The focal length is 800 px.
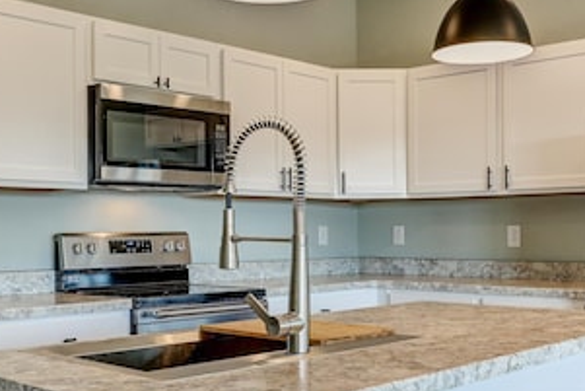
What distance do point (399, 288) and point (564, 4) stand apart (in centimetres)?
176

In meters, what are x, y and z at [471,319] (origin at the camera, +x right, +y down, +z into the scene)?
(0.52, 0.36, 2.30)

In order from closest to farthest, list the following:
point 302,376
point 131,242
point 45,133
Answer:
point 302,376, point 45,133, point 131,242

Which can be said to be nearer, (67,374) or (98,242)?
(67,374)

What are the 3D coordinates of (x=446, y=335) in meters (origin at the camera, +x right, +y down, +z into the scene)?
(0.38, 0.35, 1.99)

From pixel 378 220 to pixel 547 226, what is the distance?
116 centimetres

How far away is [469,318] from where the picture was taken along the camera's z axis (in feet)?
7.70

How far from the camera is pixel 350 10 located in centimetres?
528

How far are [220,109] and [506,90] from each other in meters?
1.48

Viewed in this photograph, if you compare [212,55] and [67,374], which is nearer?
[67,374]

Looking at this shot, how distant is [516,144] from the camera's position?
13.5 feet

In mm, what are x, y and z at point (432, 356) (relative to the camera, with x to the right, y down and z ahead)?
(291, 337, 1652)

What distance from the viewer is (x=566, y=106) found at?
3.95 m

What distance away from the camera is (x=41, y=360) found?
160 cm

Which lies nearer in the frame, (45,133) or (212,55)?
(45,133)

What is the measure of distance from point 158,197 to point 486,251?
1905 mm

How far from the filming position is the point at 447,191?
440 centimetres

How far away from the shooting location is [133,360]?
1791mm

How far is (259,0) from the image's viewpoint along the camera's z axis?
2134mm

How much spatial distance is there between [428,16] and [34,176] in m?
2.71

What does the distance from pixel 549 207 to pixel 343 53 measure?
1.69m

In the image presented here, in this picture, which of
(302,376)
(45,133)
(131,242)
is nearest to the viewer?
(302,376)

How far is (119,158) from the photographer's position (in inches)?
134
